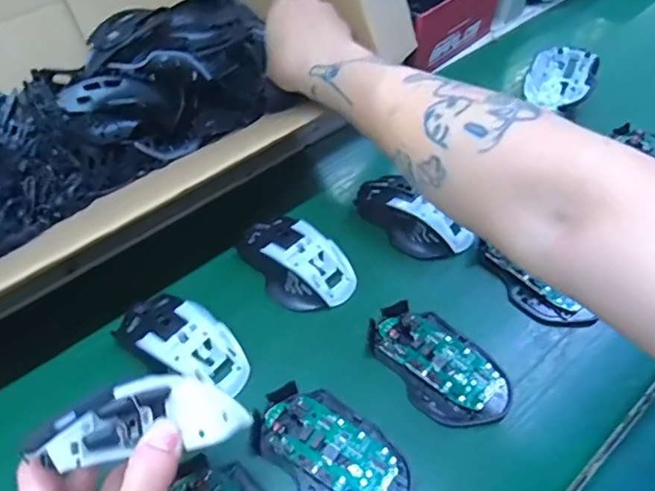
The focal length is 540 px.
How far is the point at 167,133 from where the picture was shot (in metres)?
0.538

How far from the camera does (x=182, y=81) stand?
54.3 cm

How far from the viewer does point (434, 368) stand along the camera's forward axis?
16.70 inches

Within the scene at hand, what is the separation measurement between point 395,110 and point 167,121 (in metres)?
0.259

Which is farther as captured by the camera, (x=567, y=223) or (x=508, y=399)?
(x=508, y=399)

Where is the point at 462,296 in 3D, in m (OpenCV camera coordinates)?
(0.119, 0.046, 0.491)

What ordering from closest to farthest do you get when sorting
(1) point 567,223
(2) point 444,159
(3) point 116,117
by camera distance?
(1) point 567,223
(2) point 444,159
(3) point 116,117

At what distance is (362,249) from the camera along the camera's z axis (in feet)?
1.718

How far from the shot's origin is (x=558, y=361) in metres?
0.445

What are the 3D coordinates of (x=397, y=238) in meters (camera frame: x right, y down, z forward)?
(0.065, -0.007, 0.519)

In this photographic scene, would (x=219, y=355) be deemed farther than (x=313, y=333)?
No

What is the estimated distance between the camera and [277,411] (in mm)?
396

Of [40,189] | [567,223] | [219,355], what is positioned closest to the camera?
[567,223]

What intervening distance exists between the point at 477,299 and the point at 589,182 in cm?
21.1

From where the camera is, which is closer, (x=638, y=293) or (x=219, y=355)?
(x=638, y=293)

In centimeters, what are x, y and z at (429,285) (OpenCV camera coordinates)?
(9.2, 3.7, 50.1)

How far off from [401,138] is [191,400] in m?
0.219

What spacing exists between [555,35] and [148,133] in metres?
0.682

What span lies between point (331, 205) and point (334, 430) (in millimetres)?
252

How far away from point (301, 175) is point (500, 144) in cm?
35.3

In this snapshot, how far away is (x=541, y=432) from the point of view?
0.432 m

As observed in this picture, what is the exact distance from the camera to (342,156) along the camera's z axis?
61.8 cm

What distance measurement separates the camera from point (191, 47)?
0.550 metres
